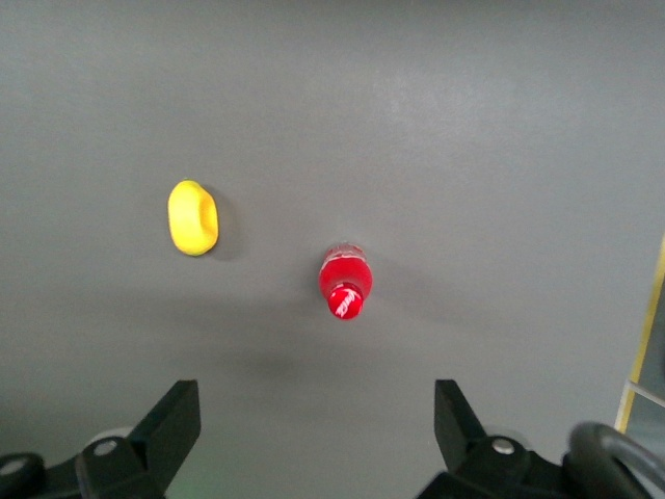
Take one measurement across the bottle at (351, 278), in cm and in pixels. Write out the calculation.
Physical size ≈ 5.1 cm
Edge pixels: (320, 290), (370, 272)
Size in pixels = √((370 − 320)² + (290 − 272)²) = 53 px
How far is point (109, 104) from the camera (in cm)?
46.7
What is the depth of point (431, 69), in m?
0.46
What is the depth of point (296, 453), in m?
0.53
